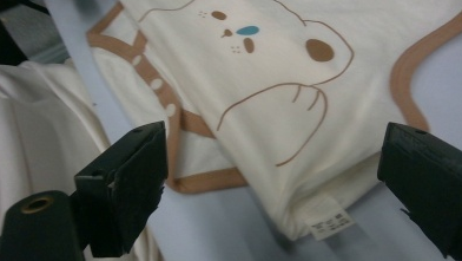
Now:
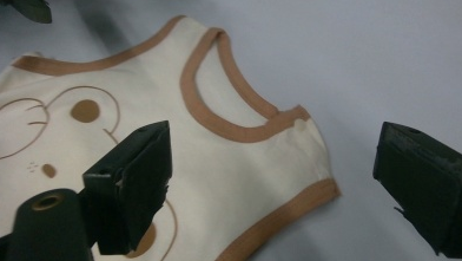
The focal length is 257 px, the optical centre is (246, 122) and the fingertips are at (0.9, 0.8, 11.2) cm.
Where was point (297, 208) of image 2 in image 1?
[458, 25]
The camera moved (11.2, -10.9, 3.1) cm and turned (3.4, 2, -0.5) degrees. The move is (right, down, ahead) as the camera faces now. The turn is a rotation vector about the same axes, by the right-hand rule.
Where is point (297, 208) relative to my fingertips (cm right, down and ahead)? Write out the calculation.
Same point in image 1: (458, 25)
Lens distortion: small
With the camera's turn undone = (458, 25) rotated by (-3.4, -2, 0.5) degrees = (440, 46)
Disparity in y = 46 - 208 = -162 px
Pixels from centre = 46 - 122 = -76 px
Depth = (focal length * move down - pixels from centre * move ahead) / disparity = (257 * (-10.9) - (-76) * 3.1) / (-162) = (-2801.3 - (-235.6)) / (-162) = -2565.7 / (-162) = 15.8 cm
Right of the camera = (x - centre x) * depth / focal length = (297 - 246) * 15.8 / 257 = 3.1 cm
Down from the camera = (y - centre y) * depth / focal length = (208 - 122) * 15.8 / 257 = 5.3 cm
From the fingertips = (right, down, depth) - fingertips = (3.1, 5.3, 15.8) - (0.9, 0.8, 11.2) = (2.2, 4.5, 4.6) cm
Would closing now pinch that exact spot? no
